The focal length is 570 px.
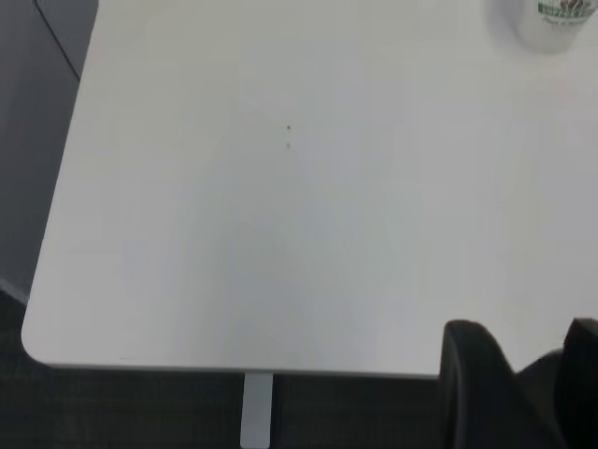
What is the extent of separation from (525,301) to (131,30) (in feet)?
1.579

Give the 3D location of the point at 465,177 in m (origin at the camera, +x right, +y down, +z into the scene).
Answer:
(0.150, -0.051, 0.536)

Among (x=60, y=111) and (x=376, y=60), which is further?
(x=60, y=111)

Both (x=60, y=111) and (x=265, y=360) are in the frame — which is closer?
(x=265, y=360)

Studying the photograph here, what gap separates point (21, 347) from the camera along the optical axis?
1348 millimetres

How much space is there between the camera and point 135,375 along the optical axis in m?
1.311

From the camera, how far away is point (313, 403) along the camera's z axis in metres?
1.272

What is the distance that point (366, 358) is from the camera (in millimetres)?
468

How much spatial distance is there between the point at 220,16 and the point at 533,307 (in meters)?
0.433

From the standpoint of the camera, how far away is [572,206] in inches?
20.51

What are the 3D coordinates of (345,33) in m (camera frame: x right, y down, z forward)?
(0.042, -0.210, 0.611)

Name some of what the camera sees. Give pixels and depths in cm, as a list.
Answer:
- white leg (255, 412): 124.5 cm

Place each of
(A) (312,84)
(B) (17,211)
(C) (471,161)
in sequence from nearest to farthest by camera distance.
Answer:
(C) (471,161) < (A) (312,84) < (B) (17,211)

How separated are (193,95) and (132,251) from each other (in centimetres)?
17.5

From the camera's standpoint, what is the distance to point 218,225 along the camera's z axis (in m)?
0.521

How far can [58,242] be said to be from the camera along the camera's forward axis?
518mm

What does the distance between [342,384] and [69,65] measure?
0.848 m

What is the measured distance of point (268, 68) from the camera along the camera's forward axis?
0.594 meters
